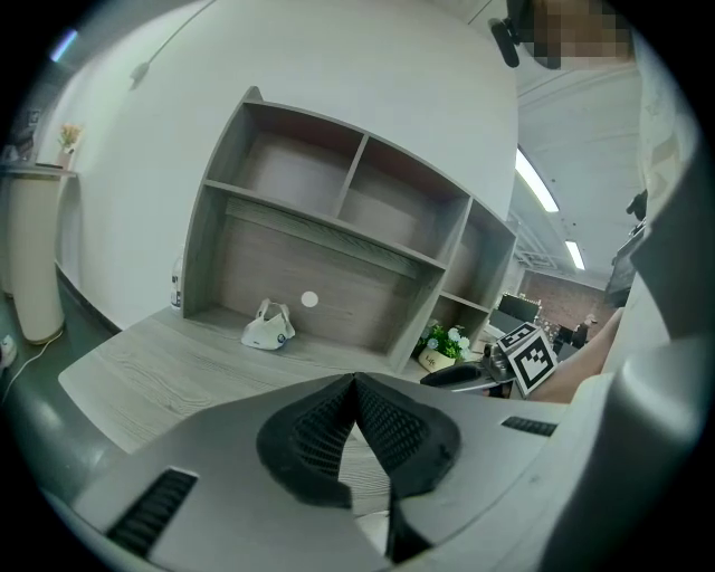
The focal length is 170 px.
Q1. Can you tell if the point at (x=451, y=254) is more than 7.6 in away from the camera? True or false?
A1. True

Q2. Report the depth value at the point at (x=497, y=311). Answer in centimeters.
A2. 230.4 cm

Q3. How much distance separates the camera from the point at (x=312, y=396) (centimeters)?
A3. 7.1 cm

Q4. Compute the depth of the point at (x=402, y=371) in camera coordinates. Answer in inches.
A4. 19.7 in

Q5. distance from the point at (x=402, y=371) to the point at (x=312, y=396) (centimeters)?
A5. 51.3 cm

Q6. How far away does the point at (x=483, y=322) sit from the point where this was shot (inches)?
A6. 19.8 in

